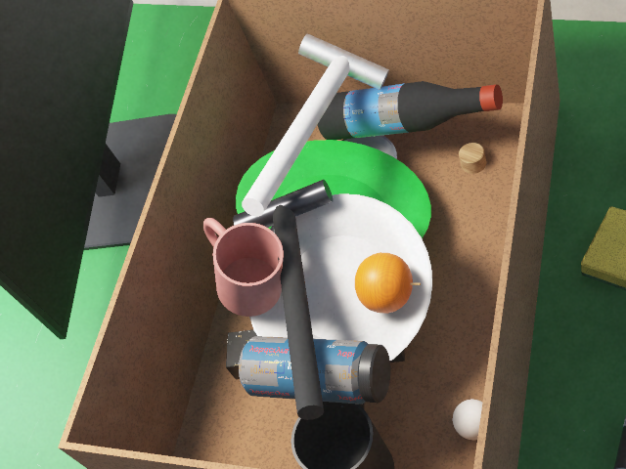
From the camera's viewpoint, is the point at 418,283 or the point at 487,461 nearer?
the point at 487,461

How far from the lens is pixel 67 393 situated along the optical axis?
121.2 centimetres

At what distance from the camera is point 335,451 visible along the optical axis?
1.066 metres

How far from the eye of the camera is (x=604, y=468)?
98.4cm

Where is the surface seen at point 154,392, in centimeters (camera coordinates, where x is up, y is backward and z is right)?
(-17.6, -107.3, -17.8)

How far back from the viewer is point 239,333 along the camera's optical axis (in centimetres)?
114.3

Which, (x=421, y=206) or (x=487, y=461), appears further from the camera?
(x=421, y=206)

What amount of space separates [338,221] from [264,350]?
179mm

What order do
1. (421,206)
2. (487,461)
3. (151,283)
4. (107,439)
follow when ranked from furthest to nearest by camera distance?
1. (421,206)
2. (151,283)
3. (107,439)
4. (487,461)

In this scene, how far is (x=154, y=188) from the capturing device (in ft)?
3.471

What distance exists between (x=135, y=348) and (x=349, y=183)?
347 millimetres

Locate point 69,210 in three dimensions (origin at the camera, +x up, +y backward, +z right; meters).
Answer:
(0.030, -1.206, -0.305)

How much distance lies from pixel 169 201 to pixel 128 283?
0.122m

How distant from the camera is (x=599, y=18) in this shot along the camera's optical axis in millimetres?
1344

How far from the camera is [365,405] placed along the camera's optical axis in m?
1.090

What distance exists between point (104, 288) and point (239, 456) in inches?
12.80

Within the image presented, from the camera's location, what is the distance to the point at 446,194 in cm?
121.2

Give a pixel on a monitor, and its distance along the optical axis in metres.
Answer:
[67, 149], 1.216 metres
